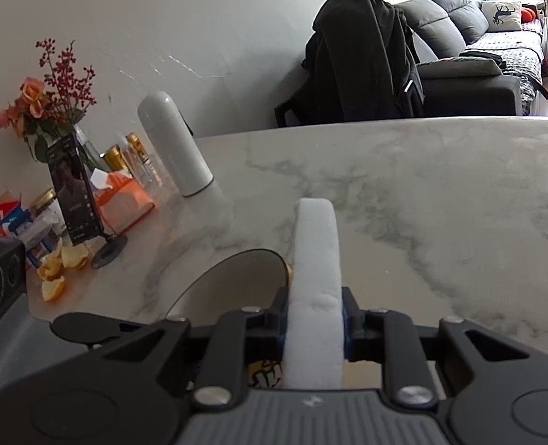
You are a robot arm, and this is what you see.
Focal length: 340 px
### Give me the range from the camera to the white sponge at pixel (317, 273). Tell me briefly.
Approximately 0.115 metres.

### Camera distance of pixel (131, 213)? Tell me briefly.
Estimated at 0.584 metres.

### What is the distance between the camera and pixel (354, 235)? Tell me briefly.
Roughly 0.326 metres from the viewpoint.

